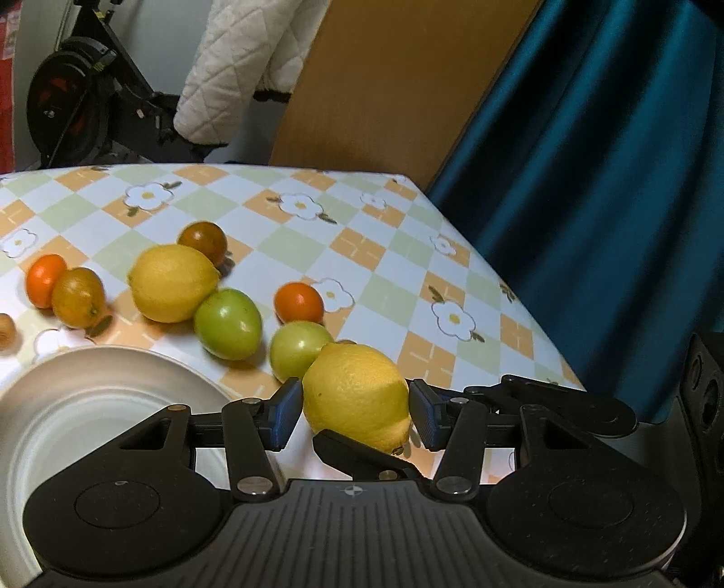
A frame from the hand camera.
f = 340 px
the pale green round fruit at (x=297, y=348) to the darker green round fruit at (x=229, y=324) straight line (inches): 1.8
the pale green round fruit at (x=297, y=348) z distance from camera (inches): 8.3
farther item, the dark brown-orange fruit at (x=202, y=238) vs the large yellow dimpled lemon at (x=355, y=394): dark brown-orange fruit
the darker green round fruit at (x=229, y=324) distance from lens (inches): 8.1
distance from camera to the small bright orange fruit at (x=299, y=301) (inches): 9.9
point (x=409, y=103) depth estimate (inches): 20.1
